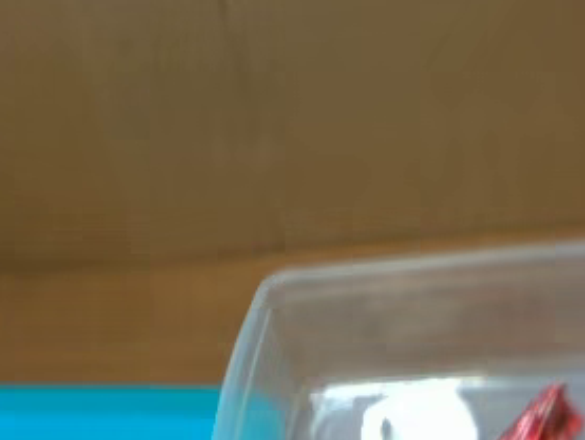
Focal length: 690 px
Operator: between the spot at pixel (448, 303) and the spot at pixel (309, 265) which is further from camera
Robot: spot at pixel (309, 265)
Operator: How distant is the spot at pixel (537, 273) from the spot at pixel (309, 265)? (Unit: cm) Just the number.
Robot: 27.6
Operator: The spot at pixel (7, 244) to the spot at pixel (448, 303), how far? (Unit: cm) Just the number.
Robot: 51.1
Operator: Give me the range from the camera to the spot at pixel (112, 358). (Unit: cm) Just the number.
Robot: 59.7
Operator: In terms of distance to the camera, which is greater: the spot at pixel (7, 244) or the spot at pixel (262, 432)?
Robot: spot at pixel (7, 244)
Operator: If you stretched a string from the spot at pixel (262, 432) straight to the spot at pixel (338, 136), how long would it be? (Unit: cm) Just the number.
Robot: 29.7
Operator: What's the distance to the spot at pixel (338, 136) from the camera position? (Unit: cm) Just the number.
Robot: 62.5
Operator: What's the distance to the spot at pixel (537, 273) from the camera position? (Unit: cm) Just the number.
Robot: 43.3
